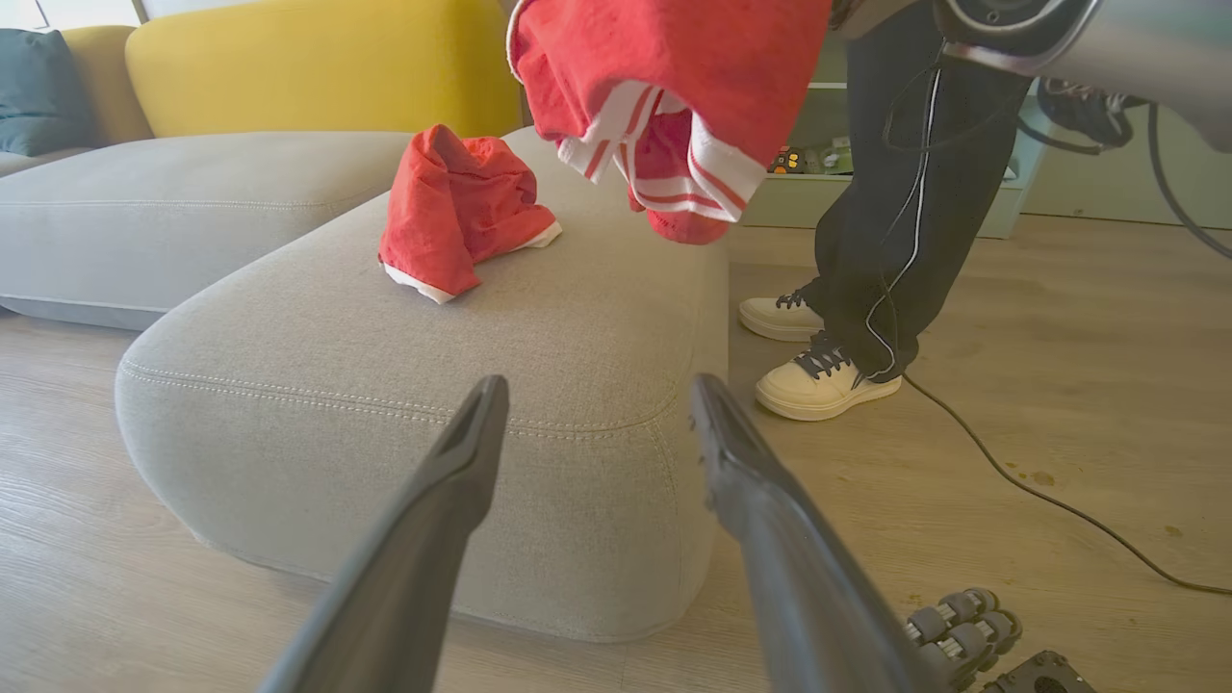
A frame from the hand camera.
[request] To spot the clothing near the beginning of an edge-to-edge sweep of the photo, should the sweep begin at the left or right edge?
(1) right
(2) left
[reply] (1) right
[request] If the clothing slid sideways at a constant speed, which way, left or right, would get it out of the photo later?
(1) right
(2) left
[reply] (2) left
